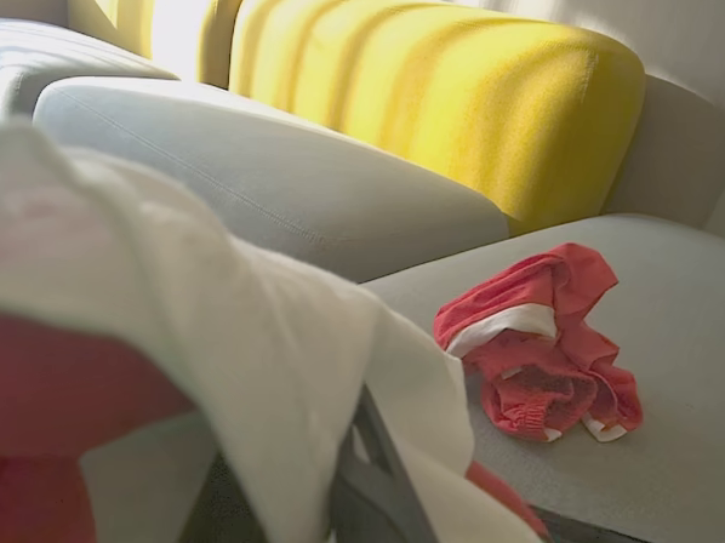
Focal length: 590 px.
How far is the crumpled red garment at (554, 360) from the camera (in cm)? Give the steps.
Physical size: about 15.7 cm
Edges: (504, 270), (599, 440)
Apparent size = sqrt((599 - 504)^2 + (440 - 270)^2) = 195 px
Depth = focal length * physical size / apparent size = 590 * 15.7 / 195 = 47.5 cm
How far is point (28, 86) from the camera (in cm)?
151.0
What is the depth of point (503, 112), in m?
1.107
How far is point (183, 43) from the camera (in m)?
1.805
